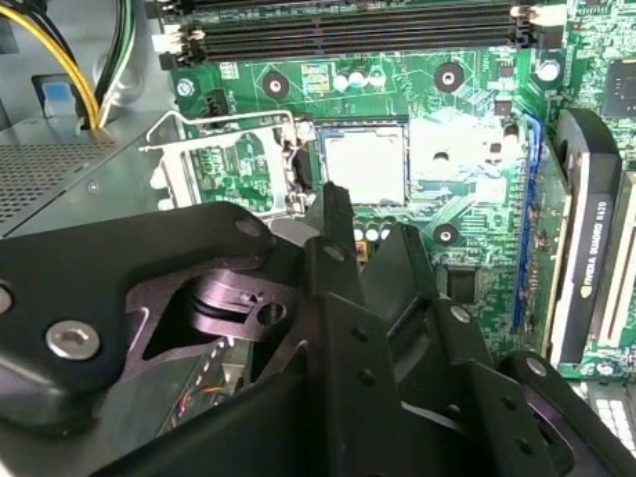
Of the cpu near <364, 166> and the spot at <538, 304>, the lower depth value goes to the spot at <538, 304>.
Of the spot at <373, 409> and the spot at <226, 35>, the one sitting further away is the spot at <226, 35>.
The actual distance between the spot at <230, 281> and the spot at <53, 0> is close to 0.22 m.
The nearer to the camera, of the spot at <214, 165> and the spot at <230, 281>, is the spot at <230, 281>.
